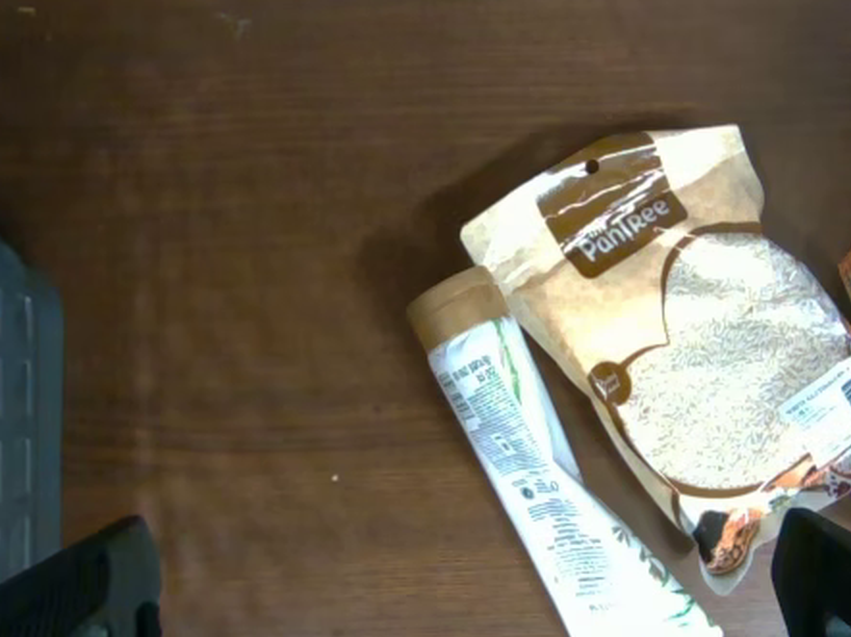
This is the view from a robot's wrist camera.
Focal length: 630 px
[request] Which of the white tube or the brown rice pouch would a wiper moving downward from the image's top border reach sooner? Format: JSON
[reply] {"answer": "the brown rice pouch"}
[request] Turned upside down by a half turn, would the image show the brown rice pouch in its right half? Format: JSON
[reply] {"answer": "no"}
